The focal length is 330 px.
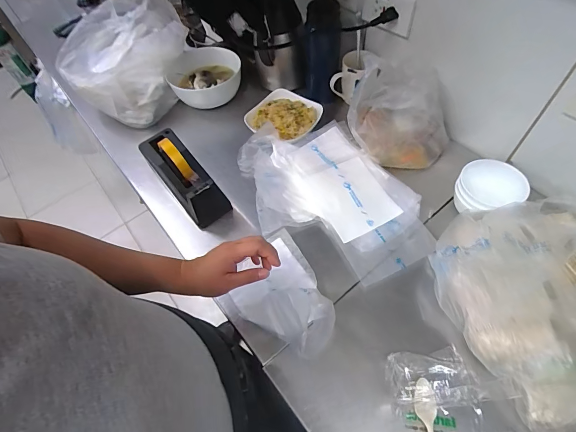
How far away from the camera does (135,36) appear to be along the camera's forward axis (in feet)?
2.473

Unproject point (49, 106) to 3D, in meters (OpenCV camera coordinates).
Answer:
(-0.958, -0.443, 1.321)

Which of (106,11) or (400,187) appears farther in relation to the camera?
(106,11)

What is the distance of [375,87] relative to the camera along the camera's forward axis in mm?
616

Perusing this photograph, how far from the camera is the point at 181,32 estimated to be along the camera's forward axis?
733 millimetres

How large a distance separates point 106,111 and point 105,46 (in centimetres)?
16.8

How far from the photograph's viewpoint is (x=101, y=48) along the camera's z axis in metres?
0.800

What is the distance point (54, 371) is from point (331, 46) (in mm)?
726

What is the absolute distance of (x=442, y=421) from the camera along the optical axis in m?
0.446

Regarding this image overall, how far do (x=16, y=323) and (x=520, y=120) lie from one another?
37.09 inches

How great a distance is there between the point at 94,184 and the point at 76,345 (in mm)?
1964

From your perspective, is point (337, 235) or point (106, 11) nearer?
point (337, 235)

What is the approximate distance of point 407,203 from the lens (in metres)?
0.620

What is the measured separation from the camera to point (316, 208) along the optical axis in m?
0.631

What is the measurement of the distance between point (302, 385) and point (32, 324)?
38.4 centimetres

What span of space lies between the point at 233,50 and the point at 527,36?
25.14 inches

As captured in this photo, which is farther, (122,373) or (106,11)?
(106,11)

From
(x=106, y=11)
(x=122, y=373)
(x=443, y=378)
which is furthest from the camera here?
(x=106, y=11)

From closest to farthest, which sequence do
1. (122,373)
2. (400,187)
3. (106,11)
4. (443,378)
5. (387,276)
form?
(122,373) → (443,378) → (387,276) → (400,187) → (106,11)

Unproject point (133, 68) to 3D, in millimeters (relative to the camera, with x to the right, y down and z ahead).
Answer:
(-355, -338, 752)

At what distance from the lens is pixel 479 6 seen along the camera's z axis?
0.593 m

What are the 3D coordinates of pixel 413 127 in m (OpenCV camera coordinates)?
(0.245, -0.173, 0.641)

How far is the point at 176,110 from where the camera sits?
845 mm
